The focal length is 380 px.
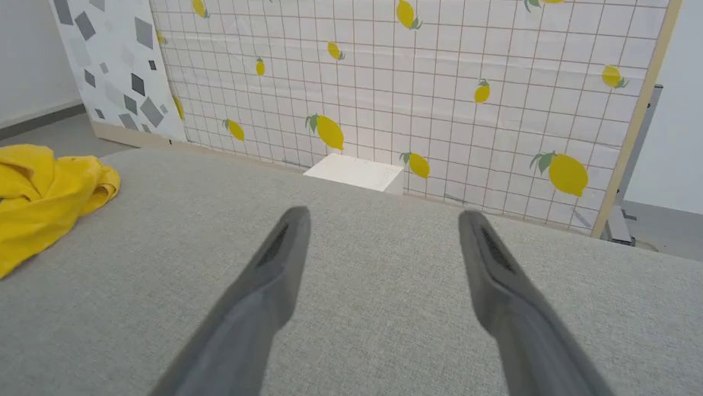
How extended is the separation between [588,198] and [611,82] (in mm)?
242

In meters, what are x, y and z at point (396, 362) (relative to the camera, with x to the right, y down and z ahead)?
(0.027, 0.096, 0.221)

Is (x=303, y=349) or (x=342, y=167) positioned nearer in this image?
(x=303, y=349)

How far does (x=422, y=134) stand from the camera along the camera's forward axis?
0.865 metres

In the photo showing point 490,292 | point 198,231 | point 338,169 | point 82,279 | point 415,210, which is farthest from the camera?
point 338,169

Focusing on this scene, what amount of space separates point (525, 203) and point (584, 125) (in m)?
0.213

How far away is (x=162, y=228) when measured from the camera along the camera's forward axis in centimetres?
35.1

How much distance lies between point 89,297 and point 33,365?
5.6 centimetres

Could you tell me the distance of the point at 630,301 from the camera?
258mm

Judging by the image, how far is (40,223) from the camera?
0.328m

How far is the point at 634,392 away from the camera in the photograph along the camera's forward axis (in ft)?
0.650

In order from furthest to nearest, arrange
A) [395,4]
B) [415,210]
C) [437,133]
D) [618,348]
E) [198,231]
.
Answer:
[437,133]
[395,4]
[415,210]
[198,231]
[618,348]

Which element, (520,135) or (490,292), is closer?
(490,292)

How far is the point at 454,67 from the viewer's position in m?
0.759

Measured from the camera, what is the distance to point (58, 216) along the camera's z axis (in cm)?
34.2

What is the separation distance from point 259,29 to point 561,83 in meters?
0.708

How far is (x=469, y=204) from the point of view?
0.893 meters

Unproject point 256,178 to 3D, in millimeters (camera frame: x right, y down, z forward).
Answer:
(-111, -23, 445)

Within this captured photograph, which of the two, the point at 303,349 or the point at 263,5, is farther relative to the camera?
the point at 263,5

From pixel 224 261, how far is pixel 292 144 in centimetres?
79.4

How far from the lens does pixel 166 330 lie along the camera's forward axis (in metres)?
0.249

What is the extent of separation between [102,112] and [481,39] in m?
1.384

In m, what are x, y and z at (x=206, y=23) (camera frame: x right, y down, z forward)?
(-0.386, -0.467, 0.993)
